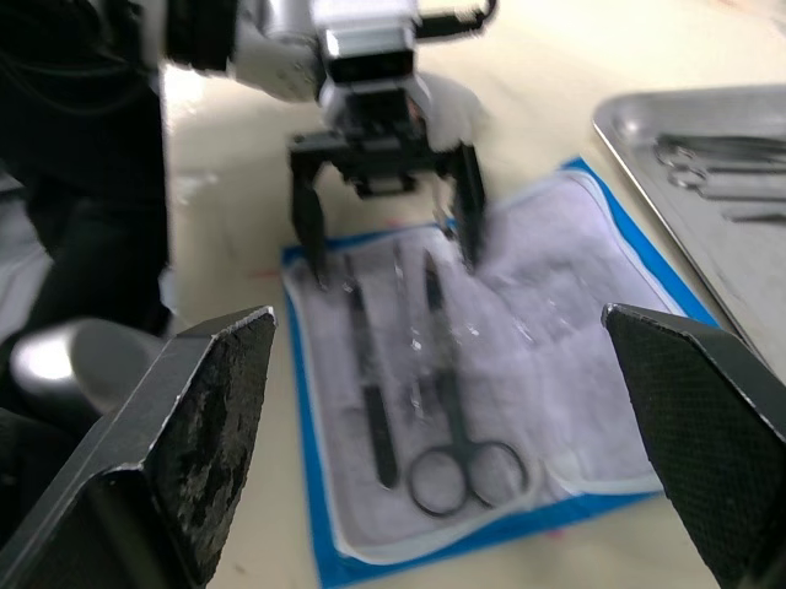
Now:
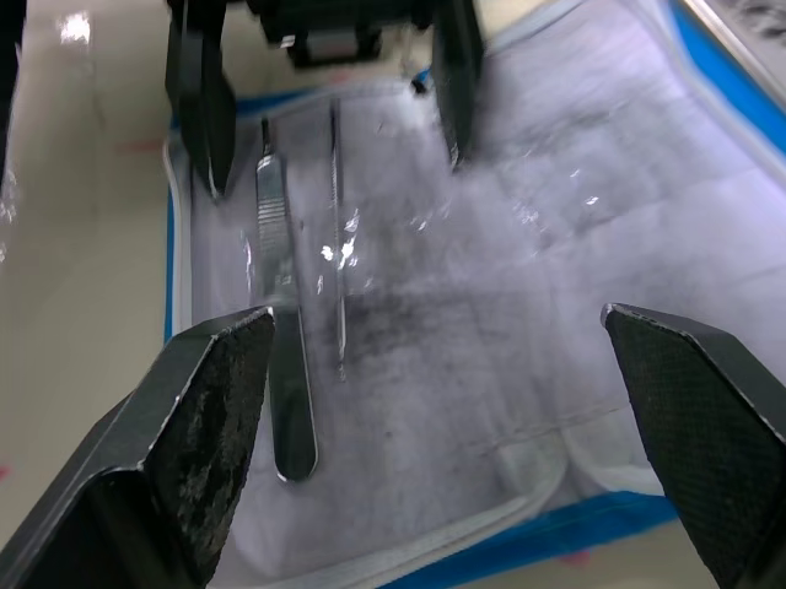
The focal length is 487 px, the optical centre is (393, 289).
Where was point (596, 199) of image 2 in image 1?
[564, 319]
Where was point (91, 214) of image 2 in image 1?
hidden
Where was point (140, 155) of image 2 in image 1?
[267, 279]
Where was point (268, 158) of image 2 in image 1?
[353, 285]
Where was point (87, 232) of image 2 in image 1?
hidden
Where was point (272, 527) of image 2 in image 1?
[377, 513]
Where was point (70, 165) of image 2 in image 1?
[220, 284]
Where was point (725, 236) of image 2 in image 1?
hidden
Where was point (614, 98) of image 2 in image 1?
[576, 252]
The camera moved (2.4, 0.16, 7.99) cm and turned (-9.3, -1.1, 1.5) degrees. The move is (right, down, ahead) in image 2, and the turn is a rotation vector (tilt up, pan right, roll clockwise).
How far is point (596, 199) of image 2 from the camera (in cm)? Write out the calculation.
In image 1: (564, 319)
Lens distortion: small
Corrected for the turn = (564, 319) rotated by (9.3, 1.1, -1.5) degrees = (575, 235)
Parallax in y = 235 − 199 = 36 px
Pixels from centre = 235 − 289 = -54 px
Depth = (focal length × move down − pixels from centre × move ahead) ÷ parallax = (487 × 0.16 − (-54) × 7.99) ÷ 36 = (77.92 − (-431.46)) ÷ 36 = 509.38 ÷ 36 = 14.1 cm
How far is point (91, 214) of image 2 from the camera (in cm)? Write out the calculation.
In image 1: hidden, so can't triangulate
Depth ≈ 14.5 cm
